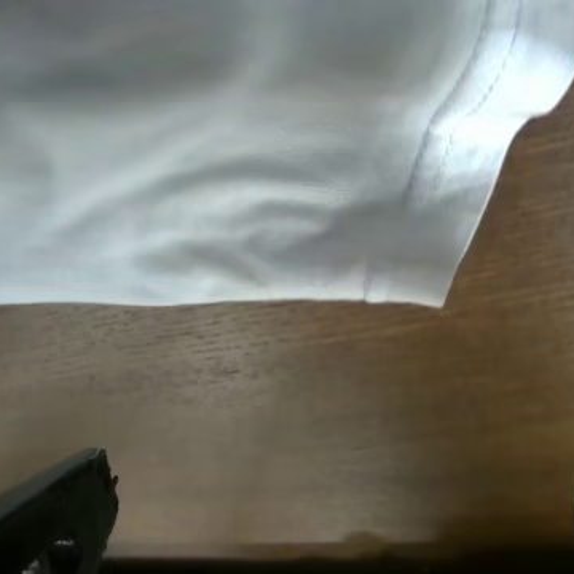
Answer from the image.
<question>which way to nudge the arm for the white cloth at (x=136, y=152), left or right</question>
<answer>left</answer>
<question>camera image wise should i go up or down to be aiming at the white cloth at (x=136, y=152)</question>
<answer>up</answer>
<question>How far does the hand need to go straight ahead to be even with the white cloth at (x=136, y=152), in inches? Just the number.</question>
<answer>3</answer>
